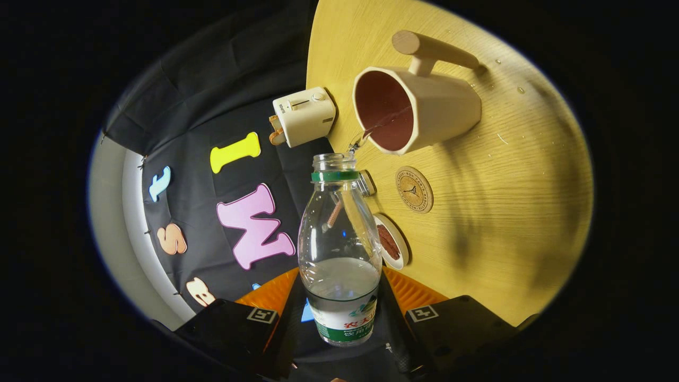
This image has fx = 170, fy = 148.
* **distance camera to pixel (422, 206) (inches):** 11
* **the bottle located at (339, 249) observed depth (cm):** 10
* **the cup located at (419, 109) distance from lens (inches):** 3
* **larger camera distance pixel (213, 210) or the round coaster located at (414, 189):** pixel (213, 210)
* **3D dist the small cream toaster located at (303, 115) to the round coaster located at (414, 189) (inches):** 13
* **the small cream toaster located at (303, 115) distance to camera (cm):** 38
